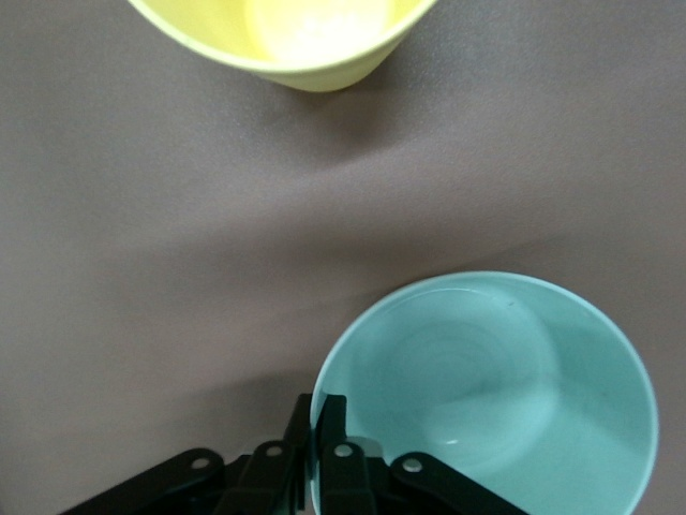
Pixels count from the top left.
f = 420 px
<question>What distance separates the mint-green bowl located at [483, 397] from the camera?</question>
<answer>18 centimetres.</answer>
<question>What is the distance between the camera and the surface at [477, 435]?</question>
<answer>18 centimetres.</answer>
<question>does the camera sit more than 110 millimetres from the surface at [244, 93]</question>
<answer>Yep.</answer>
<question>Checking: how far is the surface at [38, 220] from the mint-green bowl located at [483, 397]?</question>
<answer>20 centimetres.</answer>
